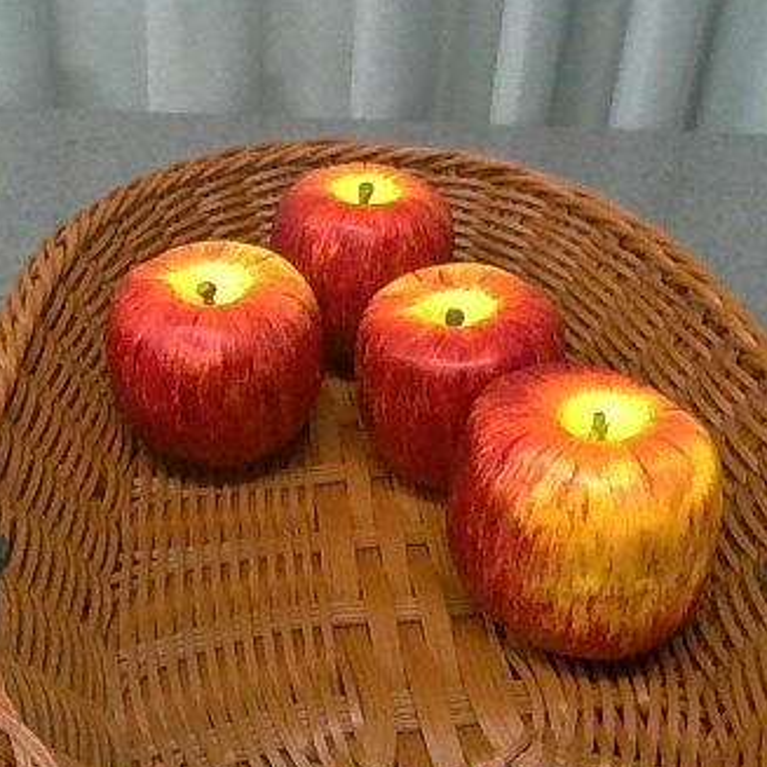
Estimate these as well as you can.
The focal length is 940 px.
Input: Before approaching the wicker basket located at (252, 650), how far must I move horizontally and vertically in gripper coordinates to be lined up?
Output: Left by 1.6cm, then down by 13.7cm.
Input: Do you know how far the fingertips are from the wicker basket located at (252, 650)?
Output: 16.4cm.
